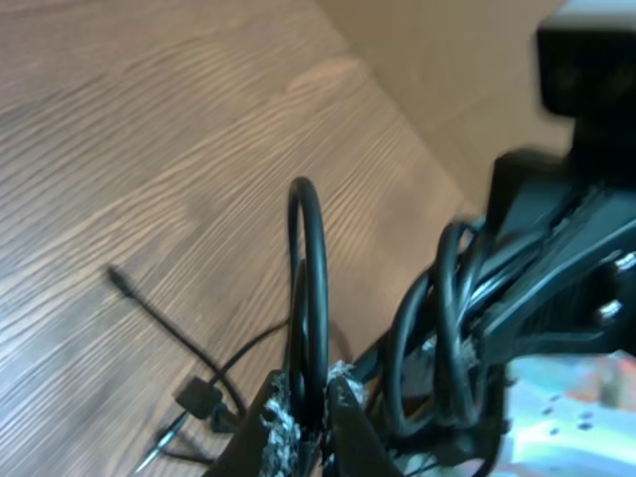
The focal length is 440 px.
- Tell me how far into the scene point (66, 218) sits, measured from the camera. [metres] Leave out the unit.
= 0.393
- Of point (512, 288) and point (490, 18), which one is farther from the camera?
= point (490, 18)
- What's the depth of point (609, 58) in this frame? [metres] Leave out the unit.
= 0.146
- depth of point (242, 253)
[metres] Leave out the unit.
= 0.503
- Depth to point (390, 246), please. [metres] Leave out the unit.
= 0.682
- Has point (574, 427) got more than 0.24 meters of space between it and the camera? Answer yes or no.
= Yes
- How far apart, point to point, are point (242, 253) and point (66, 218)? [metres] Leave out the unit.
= 0.183
